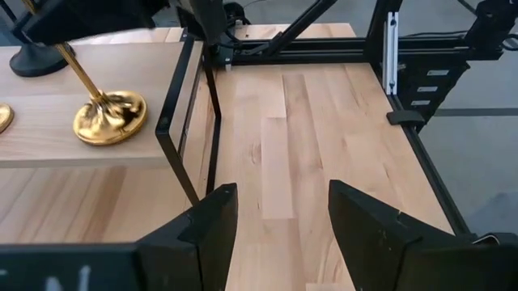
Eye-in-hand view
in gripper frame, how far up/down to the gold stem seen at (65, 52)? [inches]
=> up by 2.2 inches
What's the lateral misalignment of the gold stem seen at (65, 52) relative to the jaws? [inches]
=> left by 6.7 inches
